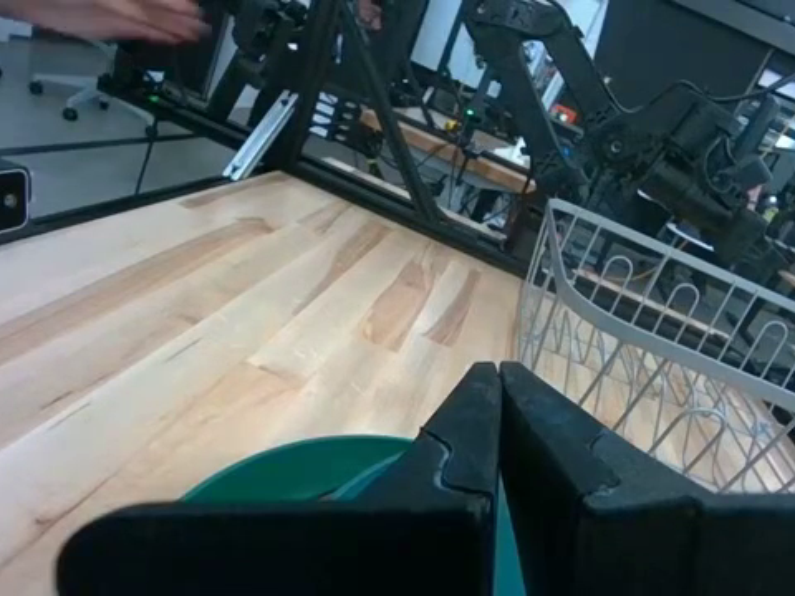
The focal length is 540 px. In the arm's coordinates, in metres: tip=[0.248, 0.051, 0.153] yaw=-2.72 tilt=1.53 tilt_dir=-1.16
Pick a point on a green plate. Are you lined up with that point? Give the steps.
Green plate: at (307, 472)
Going straight down, the gripper lands: below the picture
Offset right in the picture: about -0.031 m
Offset up in the picture: about 0.108 m
Picture right, in the arm's axes = (cos(yaw), sin(yaw)) = (cos(-2.72), sin(-2.72)) = (-0.912, -0.409)
Picture up, in the arm's axes = (-sin(yaw), cos(yaw)) = (0.409, -0.912)
Move = offset right * picture right + offset up * picture up = -0.031 * (-0.912, -0.409) + 0.108 * (0.409, -0.912) = (0.072, -0.086) m
Goal = tip + move = (0.248, 0.051) + (0.072, -0.086) = (0.320, -0.035) m
Length of the move = sqrt(0.072^2 + (-0.086)^2) = 0.112 m
Lined up (within 0.02 m)? 0.112 >= 0.02, so no
